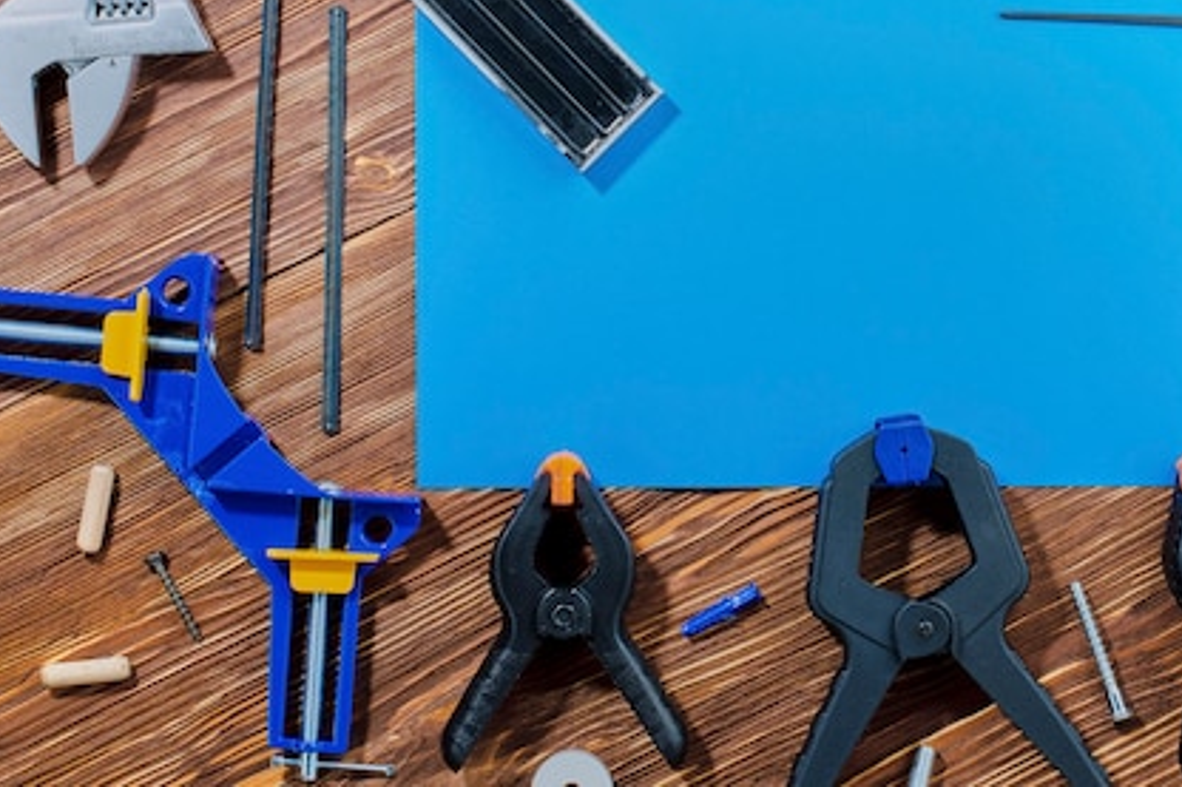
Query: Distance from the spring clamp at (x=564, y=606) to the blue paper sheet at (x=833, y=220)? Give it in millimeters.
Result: 157 mm.
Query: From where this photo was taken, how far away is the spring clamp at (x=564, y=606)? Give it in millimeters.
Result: 747 mm.
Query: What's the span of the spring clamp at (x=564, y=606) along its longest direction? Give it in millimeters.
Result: 110 mm.
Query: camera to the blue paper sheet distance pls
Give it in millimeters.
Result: 776 mm.
